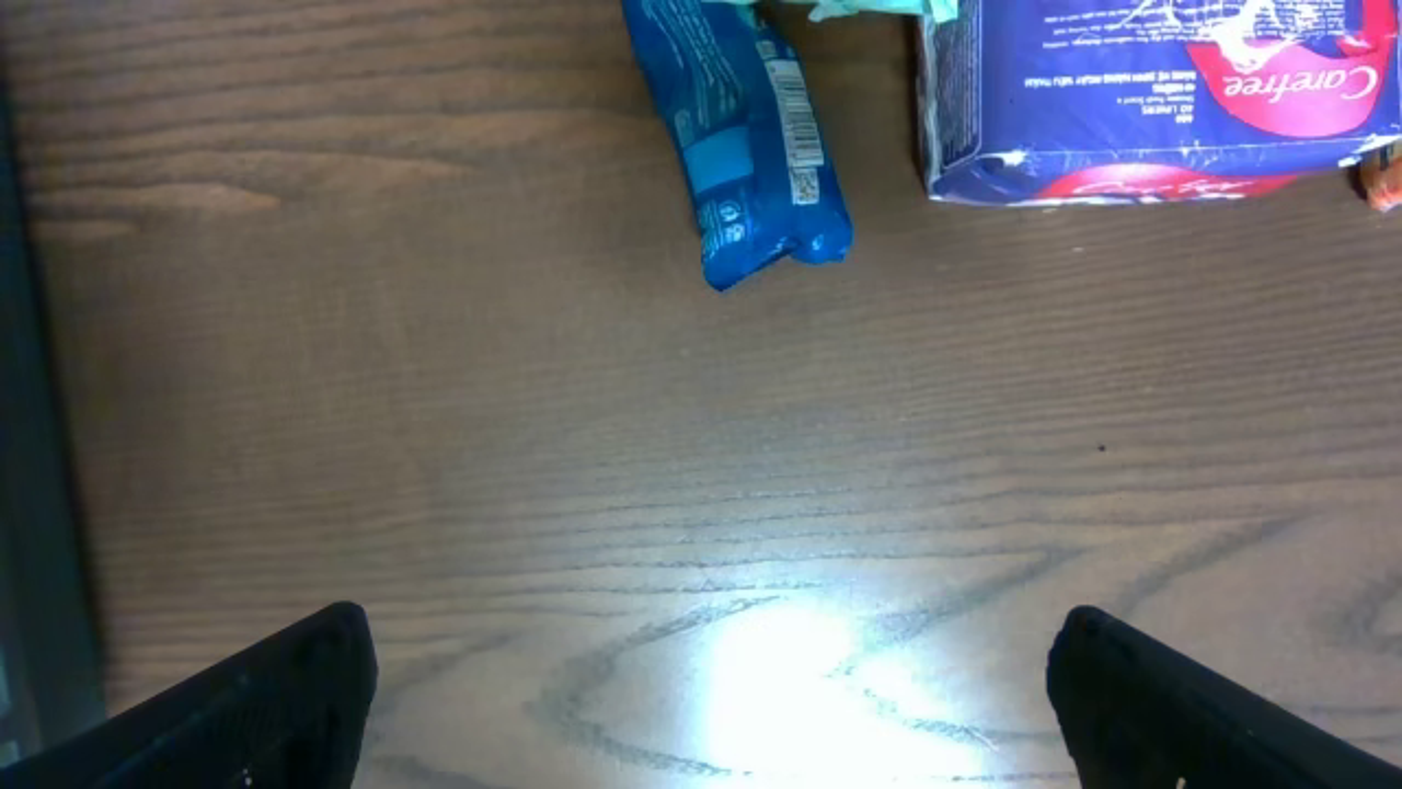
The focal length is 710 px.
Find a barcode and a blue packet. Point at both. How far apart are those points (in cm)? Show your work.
Barcode: at (785, 77), depth ≈ 23.2 cm
Blue packet: at (724, 69), depth ≈ 23.3 cm
Offset across the image ≈ 2.0 cm
Depth offset = 23.3 − 23.2 = 0.1 cm
Total distance = √(offset across the image² + depth offset²) = √(2.0² + 0.1²) = 2.0 cm
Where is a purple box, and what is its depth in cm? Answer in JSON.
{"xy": [1102, 99], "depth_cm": 20.7}
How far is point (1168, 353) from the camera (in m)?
0.265
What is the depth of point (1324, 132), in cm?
20.1
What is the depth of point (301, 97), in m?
0.272
